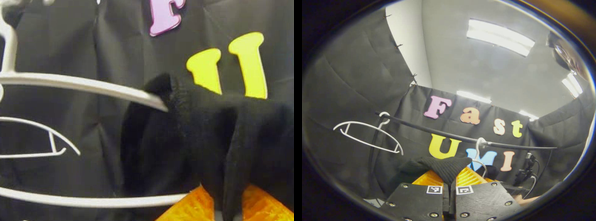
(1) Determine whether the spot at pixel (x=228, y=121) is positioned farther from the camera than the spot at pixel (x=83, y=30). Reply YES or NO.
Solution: NO
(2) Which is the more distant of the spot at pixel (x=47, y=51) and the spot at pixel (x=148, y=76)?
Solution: the spot at pixel (x=47, y=51)
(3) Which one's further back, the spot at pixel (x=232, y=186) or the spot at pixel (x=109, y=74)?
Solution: the spot at pixel (x=109, y=74)
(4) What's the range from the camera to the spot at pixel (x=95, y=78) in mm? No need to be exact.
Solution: 1168 mm
